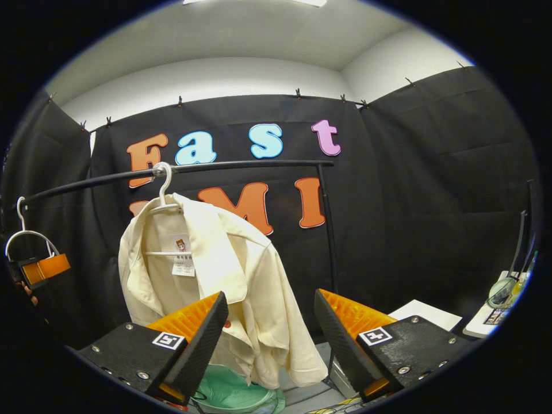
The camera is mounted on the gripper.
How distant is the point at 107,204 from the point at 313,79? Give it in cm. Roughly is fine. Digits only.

206

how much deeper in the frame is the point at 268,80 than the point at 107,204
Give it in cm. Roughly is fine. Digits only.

47

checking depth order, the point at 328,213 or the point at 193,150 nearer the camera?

point at 328,213

